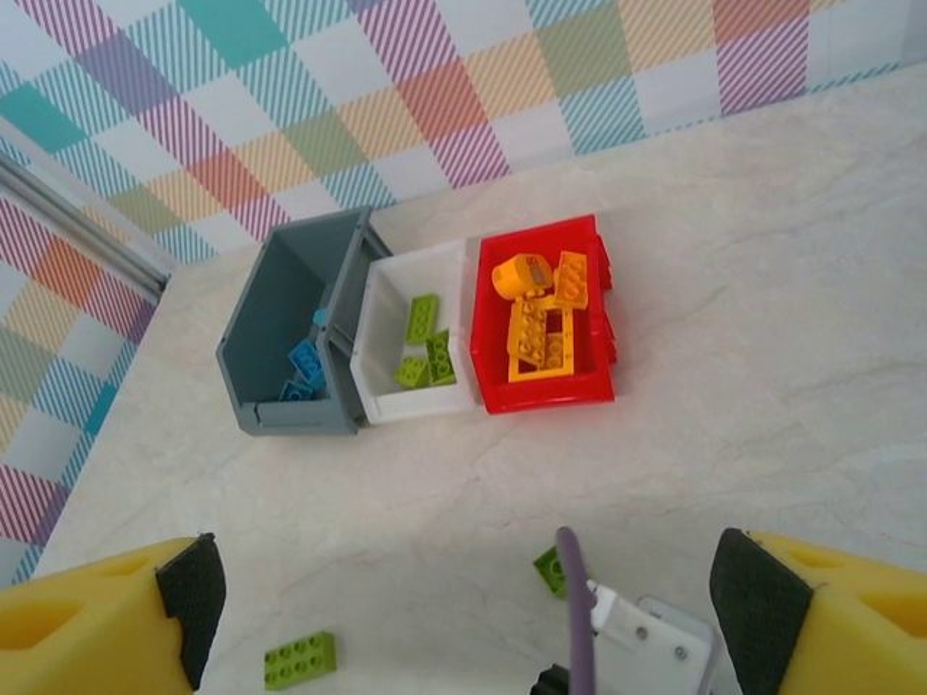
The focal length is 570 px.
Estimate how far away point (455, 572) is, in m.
0.503
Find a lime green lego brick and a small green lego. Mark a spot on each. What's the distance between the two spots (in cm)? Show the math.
Lime green lego brick: at (410, 375), depth ≈ 61.7 cm
Small green lego: at (304, 659), depth ≈ 50.0 cm
Gap in the image plane ≈ 26.1 cm
Depth gap = 61.7 − 50.0 = 11.7 cm
Distance = √(gap in the image plane² + depth gap²) = √(26.1² + 11.7²) = 28.6 cm
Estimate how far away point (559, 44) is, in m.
0.619
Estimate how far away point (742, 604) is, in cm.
8.4
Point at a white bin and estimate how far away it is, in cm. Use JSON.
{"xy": [442, 271], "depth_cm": 64.4}
